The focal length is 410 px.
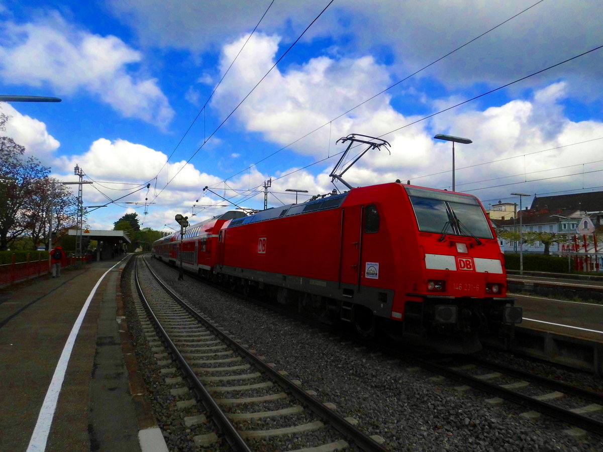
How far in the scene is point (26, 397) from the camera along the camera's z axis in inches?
188

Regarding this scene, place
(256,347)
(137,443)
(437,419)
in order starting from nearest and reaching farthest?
(137,443) < (437,419) < (256,347)

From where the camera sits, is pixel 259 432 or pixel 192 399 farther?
pixel 192 399

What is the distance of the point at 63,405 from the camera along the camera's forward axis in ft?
15.0

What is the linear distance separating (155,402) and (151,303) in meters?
9.41

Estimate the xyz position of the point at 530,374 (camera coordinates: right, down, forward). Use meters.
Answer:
(3.47, 2.25, 6.23)

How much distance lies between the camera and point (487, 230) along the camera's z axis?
775cm

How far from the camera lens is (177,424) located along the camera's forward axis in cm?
450

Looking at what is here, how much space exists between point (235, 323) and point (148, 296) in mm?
6619

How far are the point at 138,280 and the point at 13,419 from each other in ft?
64.7

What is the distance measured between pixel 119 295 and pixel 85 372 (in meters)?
9.42

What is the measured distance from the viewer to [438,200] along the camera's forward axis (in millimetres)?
7574

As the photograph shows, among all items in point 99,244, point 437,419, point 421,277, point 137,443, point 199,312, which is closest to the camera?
point 137,443

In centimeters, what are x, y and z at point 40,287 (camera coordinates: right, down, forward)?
(-1039, 245, 1634)

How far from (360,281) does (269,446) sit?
402cm

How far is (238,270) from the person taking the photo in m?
15.4

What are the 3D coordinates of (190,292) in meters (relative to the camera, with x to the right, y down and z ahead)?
(-4.80, 2.86, 17.78)

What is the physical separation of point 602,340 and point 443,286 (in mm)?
3457

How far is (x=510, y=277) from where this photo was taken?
2336cm

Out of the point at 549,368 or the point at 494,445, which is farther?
the point at 549,368

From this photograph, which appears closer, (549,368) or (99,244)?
(549,368)

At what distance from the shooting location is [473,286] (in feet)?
22.2

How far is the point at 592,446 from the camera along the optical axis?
14.1 ft
